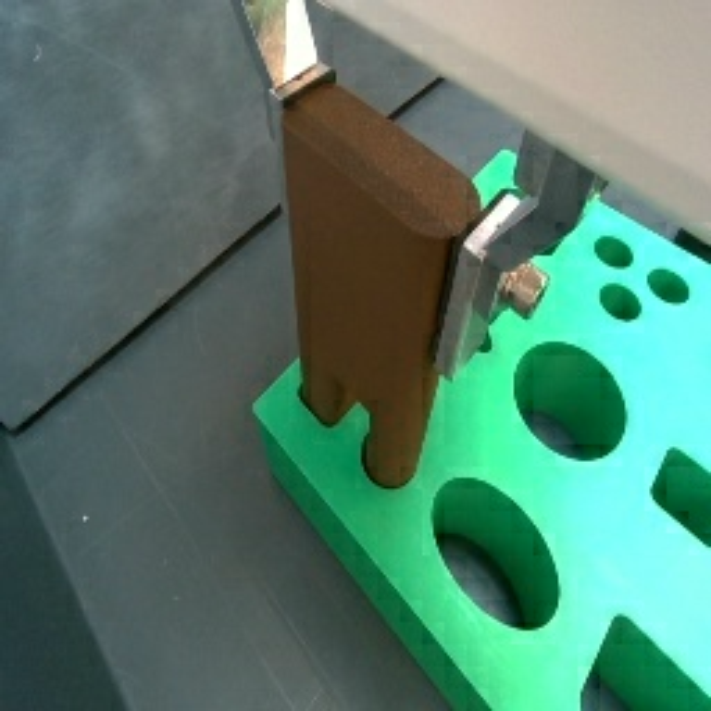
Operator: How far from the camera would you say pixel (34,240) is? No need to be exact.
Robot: The camera is 11 in from pixel (34,240).
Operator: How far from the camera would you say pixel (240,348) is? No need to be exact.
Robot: The camera is 12 in from pixel (240,348).
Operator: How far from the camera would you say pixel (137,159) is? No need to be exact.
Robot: The camera is 12 in from pixel (137,159).
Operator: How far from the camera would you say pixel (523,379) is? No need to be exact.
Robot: The camera is 10 in from pixel (523,379).
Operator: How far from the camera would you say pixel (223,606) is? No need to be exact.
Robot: The camera is 9 in from pixel (223,606).
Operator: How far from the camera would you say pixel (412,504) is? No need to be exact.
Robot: The camera is 8 in from pixel (412,504).
